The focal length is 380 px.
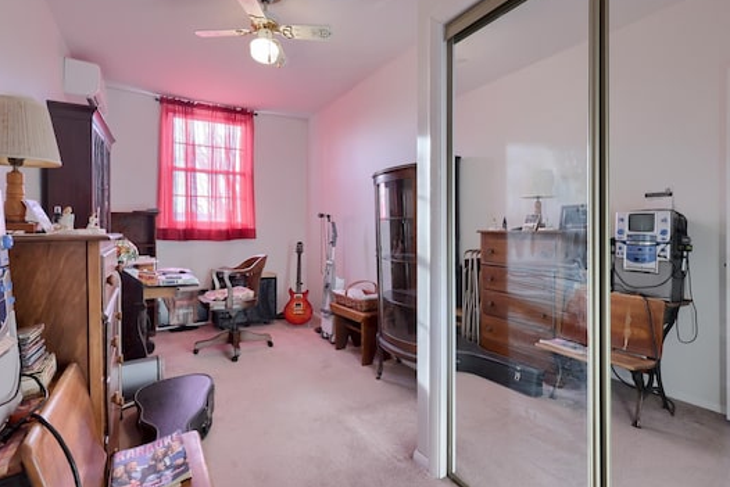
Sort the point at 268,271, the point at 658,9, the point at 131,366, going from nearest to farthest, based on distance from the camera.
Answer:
the point at 658,9 → the point at 131,366 → the point at 268,271

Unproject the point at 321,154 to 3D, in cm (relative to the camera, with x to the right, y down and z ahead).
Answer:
(-58, -117, 496)

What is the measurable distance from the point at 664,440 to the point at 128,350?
11.3 feet

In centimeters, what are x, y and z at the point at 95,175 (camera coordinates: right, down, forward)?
(-188, -48, 257)

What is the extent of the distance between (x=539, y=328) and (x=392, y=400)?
3.70ft

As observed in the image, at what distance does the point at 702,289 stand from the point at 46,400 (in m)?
2.52

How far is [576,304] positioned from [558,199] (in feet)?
1.66

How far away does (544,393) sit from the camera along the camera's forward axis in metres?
2.11

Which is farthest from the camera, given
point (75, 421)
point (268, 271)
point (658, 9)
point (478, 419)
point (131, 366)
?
point (268, 271)

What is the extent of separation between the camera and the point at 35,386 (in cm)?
103

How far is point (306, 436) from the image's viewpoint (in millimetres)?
2252

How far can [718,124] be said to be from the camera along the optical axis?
1.74 m

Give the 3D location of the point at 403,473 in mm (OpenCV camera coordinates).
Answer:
(186, 1141, 1946)

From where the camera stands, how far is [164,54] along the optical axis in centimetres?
328

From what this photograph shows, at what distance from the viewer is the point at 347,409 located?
2.57 m

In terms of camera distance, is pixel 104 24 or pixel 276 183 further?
pixel 276 183

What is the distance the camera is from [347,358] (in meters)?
3.53

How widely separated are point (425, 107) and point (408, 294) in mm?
1451

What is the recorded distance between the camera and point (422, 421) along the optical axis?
6.60 feet

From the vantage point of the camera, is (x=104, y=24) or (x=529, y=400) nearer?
(x=529, y=400)

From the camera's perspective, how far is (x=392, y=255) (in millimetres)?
3124

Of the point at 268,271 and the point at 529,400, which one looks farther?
the point at 268,271

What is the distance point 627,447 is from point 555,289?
0.73 metres
